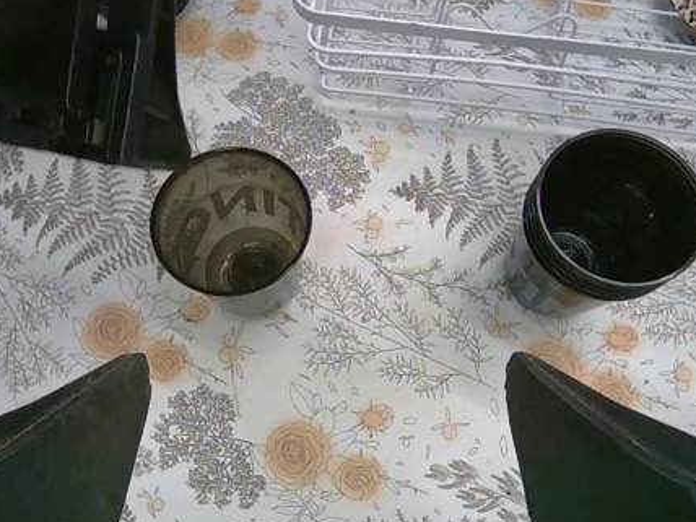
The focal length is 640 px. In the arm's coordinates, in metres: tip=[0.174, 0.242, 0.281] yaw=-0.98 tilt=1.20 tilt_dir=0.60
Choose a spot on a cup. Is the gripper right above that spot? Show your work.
Cup: pixel (613, 212)
Spot straight below the gripper: (339, 457)
Offset right in the picture ~ 0.165 m
Offset up in the picture ~ 0.136 m
Picture right, in the arm's axes = (cos(yaw), sin(yaw)) = (cos(-0.98), sin(-0.98)) = (0.557, -0.830)
Picture up, in the arm's axes = (-sin(yaw), cos(yaw)) = (0.830, 0.557)
Move = offset right * picture right + offset up * picture up = 0.165 * (0.557, -0.830) + 0.136 * (0.830, 0.557) = (0.205, -0.061) m
Target = tip + move = (0.174, 0.242) + (0.205, -0.061) = (0.379, 0.181) m
Length of the move = sqrt(0.205**2 + (-0.061)**2) = 0.214 m
Lined up (within 0.02 m)? 0.214 >= 0.02, so no
